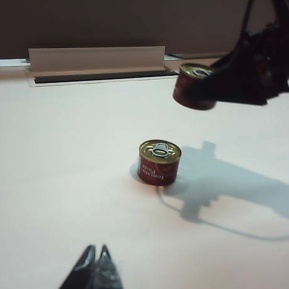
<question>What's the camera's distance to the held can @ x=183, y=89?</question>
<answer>320 mm</answer>
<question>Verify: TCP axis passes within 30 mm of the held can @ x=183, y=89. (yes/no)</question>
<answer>no</answer>
